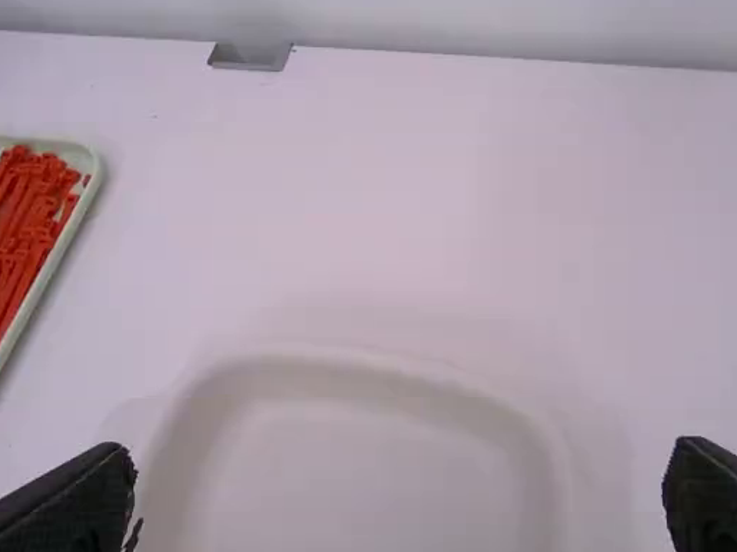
Measure the sideways offset of the dish at (x=367, y=367) from the jaws.
=> Left 1.7 cm.
how much further does the gripper need to advance to be level with the dish at (x=367, y=367)
=> Around 15.3 cm.
